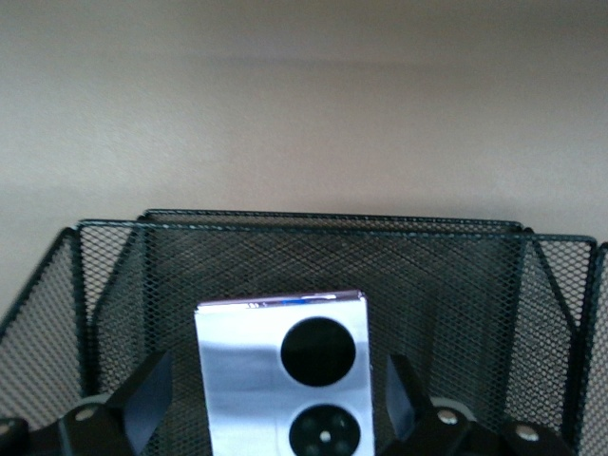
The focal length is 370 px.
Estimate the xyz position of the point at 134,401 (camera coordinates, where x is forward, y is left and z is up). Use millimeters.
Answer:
(117, 55, -55)

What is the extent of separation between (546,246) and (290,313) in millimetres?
166

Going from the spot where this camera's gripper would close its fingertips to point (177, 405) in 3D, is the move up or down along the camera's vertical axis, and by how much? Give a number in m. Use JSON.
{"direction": "down", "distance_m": 0.060}

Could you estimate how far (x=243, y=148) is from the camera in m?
0.230

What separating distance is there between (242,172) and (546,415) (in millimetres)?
228

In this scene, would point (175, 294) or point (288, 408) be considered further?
point (175, 294)

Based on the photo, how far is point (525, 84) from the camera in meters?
0.227

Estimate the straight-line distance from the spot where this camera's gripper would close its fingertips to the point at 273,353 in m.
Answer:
0.011

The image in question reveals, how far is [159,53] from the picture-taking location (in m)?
0.223

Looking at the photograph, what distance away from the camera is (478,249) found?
235mm

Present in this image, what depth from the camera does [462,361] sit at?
24.5 cm

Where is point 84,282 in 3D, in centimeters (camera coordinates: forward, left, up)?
(17.0, 10.4, -2.5)

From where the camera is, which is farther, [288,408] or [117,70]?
[117,70]

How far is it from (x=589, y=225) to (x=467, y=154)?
0.308 feet

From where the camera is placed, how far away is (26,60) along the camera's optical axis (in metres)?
0.223

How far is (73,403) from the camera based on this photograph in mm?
166

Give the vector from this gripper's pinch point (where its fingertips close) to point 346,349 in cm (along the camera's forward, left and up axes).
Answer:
(-0.7, -2.8, 0.9)

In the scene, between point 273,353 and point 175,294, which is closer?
point 273,353

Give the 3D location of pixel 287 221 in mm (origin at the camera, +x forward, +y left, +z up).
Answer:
(234, 12, 5)

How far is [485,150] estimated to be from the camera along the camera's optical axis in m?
0.231

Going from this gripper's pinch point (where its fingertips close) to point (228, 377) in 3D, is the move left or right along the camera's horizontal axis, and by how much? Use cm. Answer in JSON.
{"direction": "left", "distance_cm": 2.3}

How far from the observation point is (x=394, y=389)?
0.437 ft

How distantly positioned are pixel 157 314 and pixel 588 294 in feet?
0.796

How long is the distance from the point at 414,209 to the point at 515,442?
157 millimetres

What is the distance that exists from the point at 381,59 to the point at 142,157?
0.528 ft
